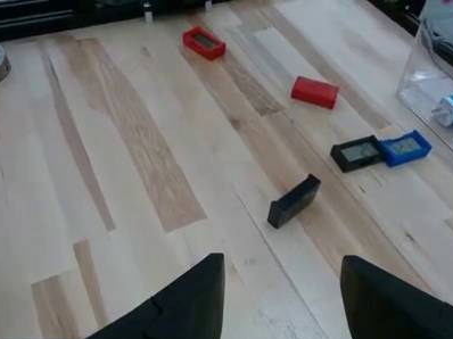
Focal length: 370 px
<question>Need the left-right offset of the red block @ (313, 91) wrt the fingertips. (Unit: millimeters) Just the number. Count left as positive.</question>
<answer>-76</answer>
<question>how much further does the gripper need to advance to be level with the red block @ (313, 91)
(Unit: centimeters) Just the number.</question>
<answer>44.0</answer>
